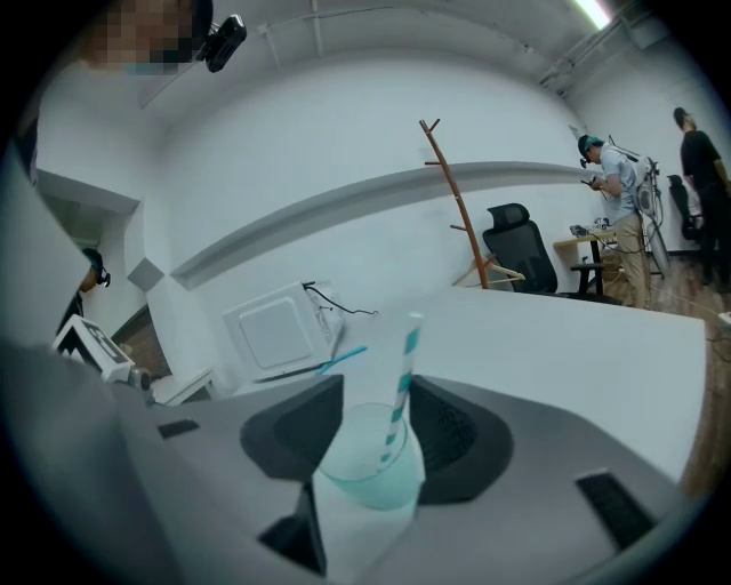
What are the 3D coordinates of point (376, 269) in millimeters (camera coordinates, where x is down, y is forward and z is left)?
(-137, 1056, -40)

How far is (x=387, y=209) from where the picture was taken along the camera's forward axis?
103.5cm

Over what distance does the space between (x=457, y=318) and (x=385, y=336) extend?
0.794 ft

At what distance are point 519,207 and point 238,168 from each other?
74.63 inches

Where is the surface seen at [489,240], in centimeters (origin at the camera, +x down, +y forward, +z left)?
(-32.7, 95.9, -76.7)

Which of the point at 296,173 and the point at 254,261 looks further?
the point at 254,261

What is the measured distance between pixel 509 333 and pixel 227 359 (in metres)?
1.593

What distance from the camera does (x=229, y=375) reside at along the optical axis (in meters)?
1.032

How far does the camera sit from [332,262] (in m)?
1.034

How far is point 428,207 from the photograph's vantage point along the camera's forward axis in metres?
1.052

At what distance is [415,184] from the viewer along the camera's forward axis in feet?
3.394

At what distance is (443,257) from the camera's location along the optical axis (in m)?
1.083

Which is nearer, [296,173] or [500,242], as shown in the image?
[296,173]

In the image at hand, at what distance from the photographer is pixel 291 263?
1.015 m

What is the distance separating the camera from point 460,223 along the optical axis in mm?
1076

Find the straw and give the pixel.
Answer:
(400, 393)

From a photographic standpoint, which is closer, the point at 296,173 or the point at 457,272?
the point at 296,173

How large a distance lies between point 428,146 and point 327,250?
93.6 cm
